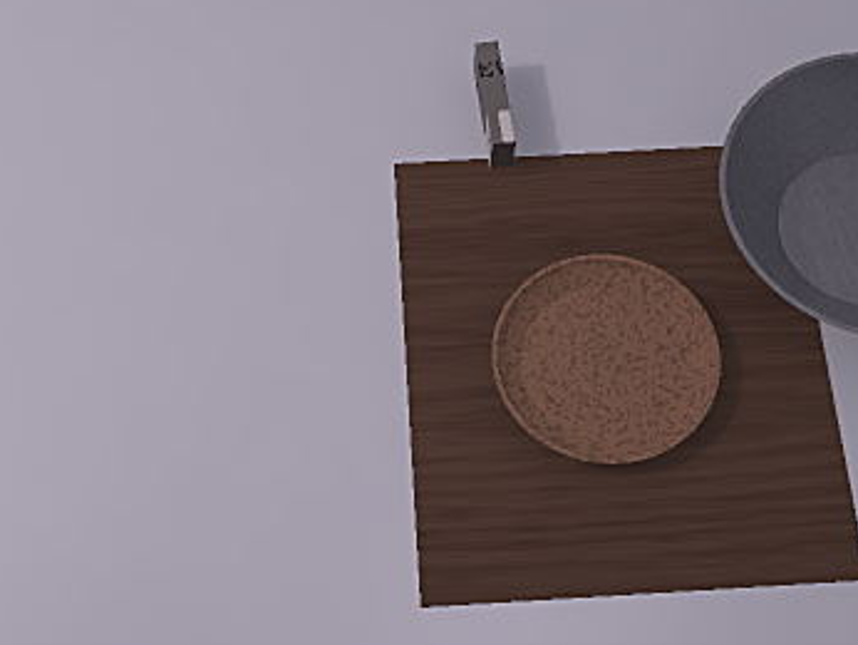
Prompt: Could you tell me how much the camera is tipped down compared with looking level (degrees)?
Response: 65

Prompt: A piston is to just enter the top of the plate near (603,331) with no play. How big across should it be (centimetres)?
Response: 13.1

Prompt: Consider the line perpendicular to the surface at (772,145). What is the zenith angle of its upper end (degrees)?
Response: 47

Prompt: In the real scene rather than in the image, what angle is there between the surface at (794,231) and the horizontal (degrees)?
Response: 1

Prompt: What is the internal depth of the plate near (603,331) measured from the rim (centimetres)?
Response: 1.0

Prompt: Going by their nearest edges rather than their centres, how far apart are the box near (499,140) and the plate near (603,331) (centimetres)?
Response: 8.1

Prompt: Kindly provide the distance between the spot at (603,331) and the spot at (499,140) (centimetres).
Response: 13.8

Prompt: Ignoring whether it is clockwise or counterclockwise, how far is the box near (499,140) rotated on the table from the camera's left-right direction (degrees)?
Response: 83

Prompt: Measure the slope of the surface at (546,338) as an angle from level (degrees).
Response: 0

